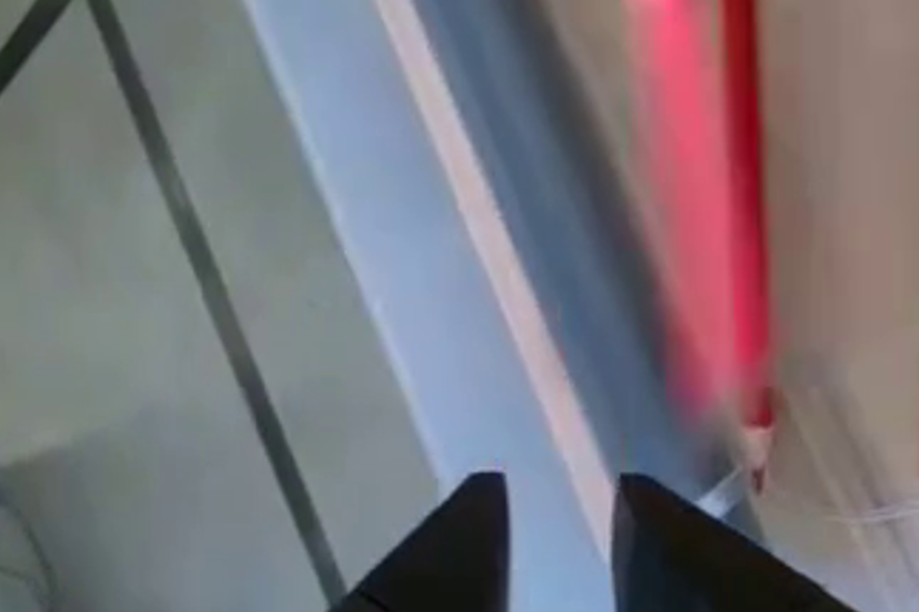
The red pencil near (x=744, y=155) is positioned to the gripper's right.
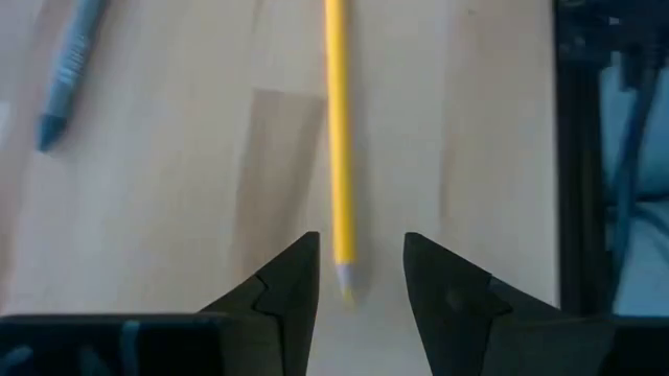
The long yellow pencil near (x=337, y=136) is positioned to the gripper's left.
